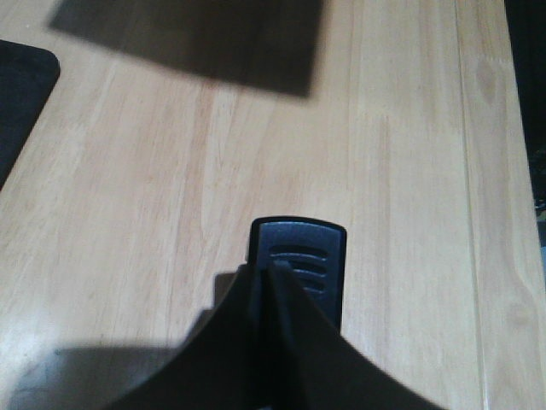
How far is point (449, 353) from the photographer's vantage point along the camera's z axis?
8.16 inches

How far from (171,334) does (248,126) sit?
122mm

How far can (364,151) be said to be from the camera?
25.1cm

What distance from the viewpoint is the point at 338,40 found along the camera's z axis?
0.289m

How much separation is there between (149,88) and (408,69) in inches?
6.64

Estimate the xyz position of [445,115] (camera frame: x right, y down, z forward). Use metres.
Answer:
(0.117, -0.046, 0.269)

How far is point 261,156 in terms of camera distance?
242 mm

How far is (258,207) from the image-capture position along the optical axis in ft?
0.750

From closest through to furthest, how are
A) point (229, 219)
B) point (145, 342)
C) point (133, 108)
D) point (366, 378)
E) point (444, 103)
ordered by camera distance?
point (366, 378), point (145, 342), point (229, 219), point (133, 108), point (444, 103)

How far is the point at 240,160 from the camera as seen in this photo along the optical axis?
0.240m

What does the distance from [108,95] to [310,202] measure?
0.435ft

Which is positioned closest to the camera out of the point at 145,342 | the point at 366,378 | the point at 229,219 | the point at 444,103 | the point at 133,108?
the point at 366,378

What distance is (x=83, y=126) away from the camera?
237 millimetres

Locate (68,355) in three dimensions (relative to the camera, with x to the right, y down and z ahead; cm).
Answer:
(-8.5, 7.4, 18.9)

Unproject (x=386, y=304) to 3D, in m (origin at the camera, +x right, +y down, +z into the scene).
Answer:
(0.063, 0.059, 0.214)

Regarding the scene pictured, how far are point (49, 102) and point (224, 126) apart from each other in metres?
0.100

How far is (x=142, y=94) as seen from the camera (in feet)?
0.826

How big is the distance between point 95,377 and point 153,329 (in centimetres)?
3.1

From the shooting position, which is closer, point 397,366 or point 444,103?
point 397,366

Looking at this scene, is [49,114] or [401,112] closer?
[49,114]

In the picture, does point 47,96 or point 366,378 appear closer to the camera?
point 366,378

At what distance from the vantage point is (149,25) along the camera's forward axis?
0.275 metres
